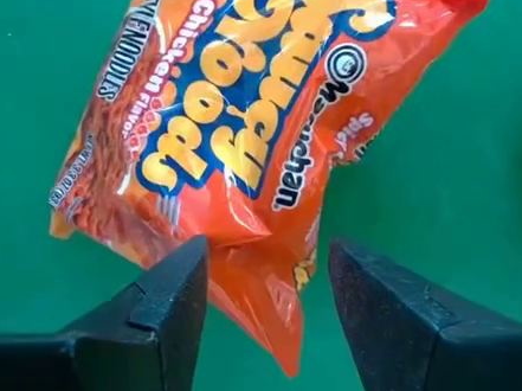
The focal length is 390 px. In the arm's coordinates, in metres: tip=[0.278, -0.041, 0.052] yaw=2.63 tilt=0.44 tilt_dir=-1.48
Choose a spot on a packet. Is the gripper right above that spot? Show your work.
Packet: pixel (261, 72)
Spot straight below the gripper: (283, 255)
Error right in the image ~ -0.007 m
Error up in the image ~ 0.055 m
Image right, in the arm's axes = (cos(yaw), sin(yaw)) = (cos(2.63), sin(2.63)) = (-0.872, 0.490)
Image up, in the arm's axes = (-sin(yaw), cos(yaw)) = (-0.490, -0.872)
Move = error right * image right + error up * image up = -0.007 * (-0.872, 0.490) + 0.055 * (-0.490, -0.872) = (-0.021, -0.051) m
New position = tip + move = (0.278, -0.041) + (-0.021, -0.051) = (0.257, -0.092) m
Distance to move = sqrt((-0.021)**2 + (-0.051)**2) = 0.055 m
Lined up (within 0.02 m)? 0.055 >= 0.02, so no
